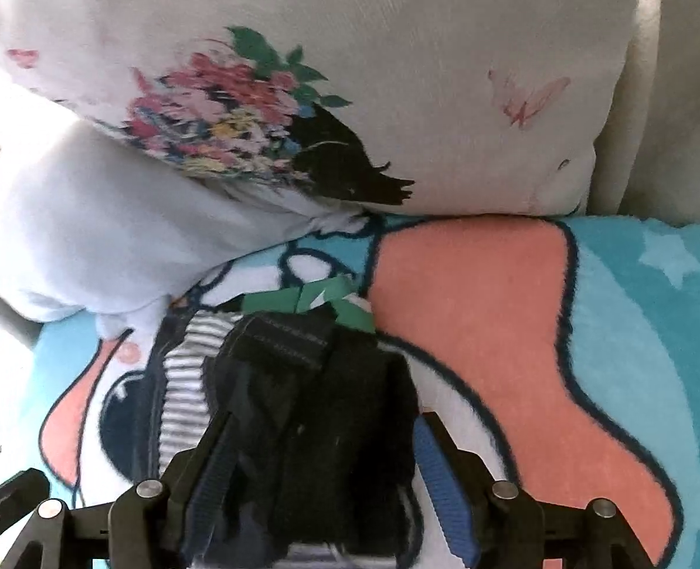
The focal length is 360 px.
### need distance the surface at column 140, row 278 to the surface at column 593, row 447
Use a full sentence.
The distance from the surface at column 140, row 278 to the surface at column 593, row 447 is 0.329 metres.

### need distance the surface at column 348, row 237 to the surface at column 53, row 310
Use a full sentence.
The distance from the surface at column 348, row 237 to the surface at column 53, row 310 is 0.326 metres.

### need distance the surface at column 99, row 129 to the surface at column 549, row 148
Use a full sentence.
The distance from the surface at column 99, row 129 to the surface at column 549, row 148 is 0.247 metres.

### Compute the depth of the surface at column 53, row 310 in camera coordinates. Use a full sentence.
From where the picture was taken, the surface at column 53, row 310 is about 0.291 metres away.

